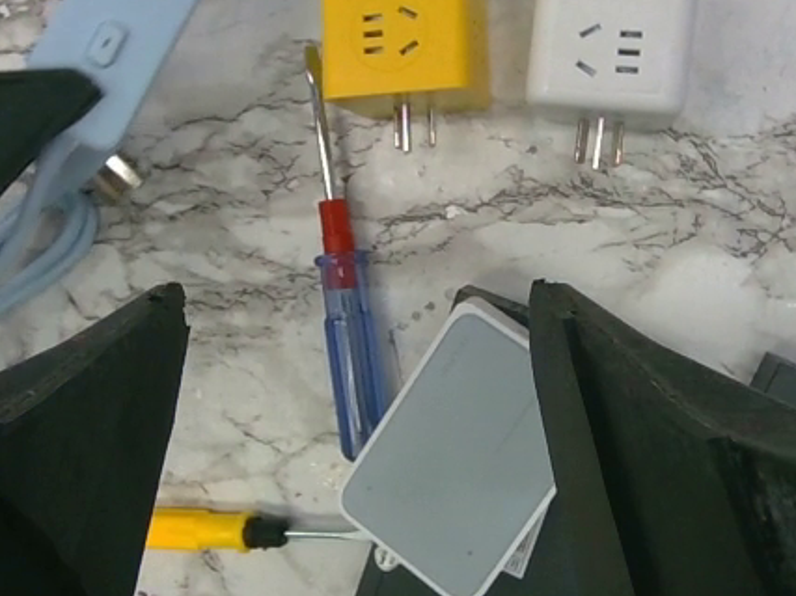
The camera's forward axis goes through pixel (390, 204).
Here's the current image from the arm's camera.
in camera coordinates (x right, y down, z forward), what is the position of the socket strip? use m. (-0.106, -0.074, 0.286)
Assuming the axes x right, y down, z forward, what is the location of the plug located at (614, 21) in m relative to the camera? (0.080, -0.066, 0.261)
